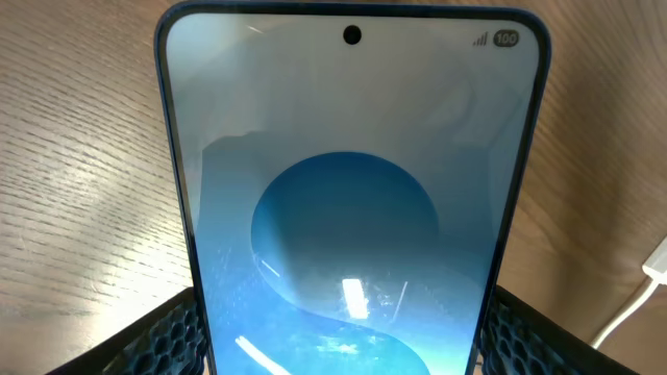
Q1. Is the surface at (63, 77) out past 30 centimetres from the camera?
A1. no

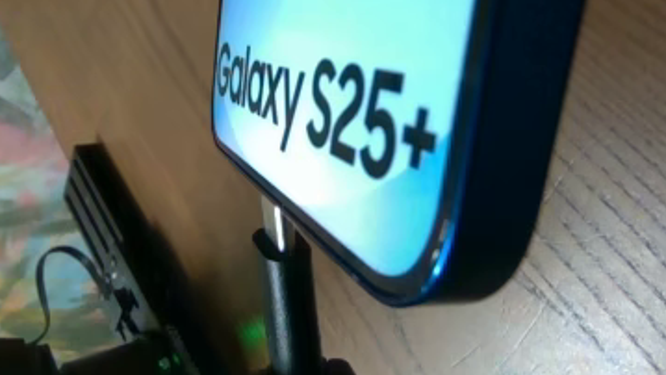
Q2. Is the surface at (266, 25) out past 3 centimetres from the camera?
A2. yes

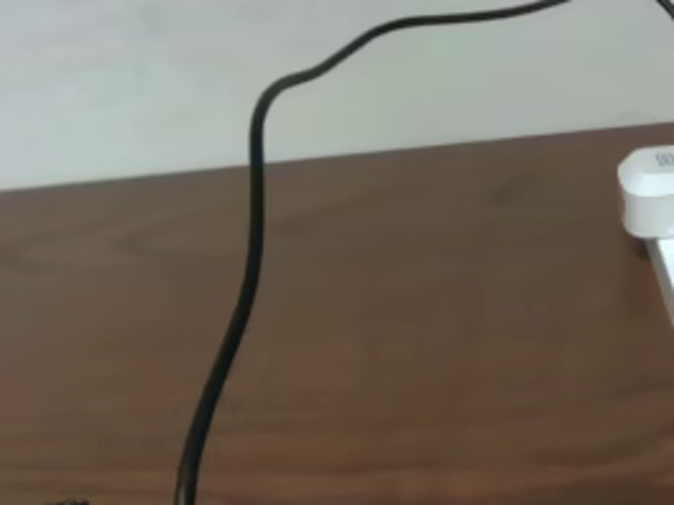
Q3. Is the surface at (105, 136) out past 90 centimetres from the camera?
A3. no

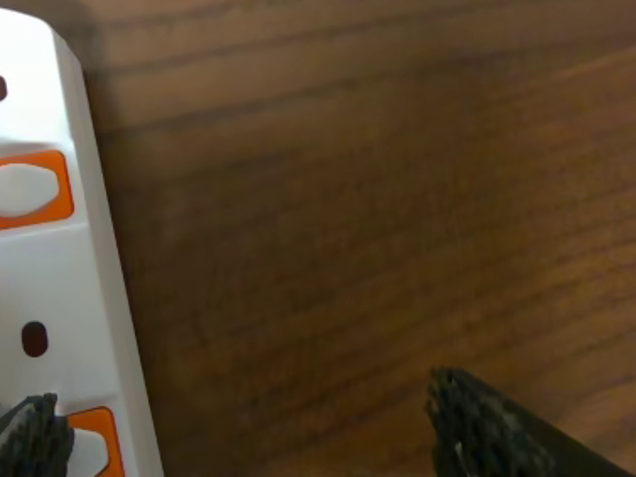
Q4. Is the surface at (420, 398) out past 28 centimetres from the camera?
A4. no

